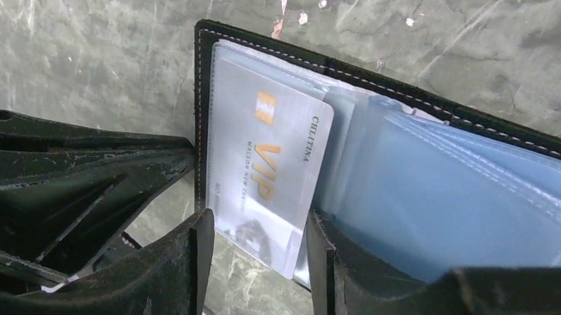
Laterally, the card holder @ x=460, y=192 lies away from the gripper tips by 6.0cm to the right.
